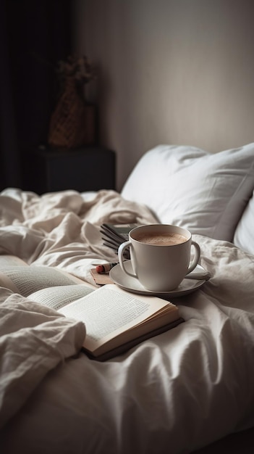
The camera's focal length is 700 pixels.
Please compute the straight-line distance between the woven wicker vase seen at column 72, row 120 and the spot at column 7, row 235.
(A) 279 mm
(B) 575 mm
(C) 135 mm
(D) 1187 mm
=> (D)
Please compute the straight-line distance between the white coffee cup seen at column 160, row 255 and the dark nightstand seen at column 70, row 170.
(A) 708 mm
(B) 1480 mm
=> (B)
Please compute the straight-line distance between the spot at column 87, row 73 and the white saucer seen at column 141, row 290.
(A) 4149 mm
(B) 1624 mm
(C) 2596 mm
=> (B)
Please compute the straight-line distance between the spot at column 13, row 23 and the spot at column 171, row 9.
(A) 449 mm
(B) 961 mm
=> (B)
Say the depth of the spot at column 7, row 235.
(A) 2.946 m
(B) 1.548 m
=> (B)
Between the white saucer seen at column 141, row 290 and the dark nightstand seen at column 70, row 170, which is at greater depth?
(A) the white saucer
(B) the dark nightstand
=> (B)
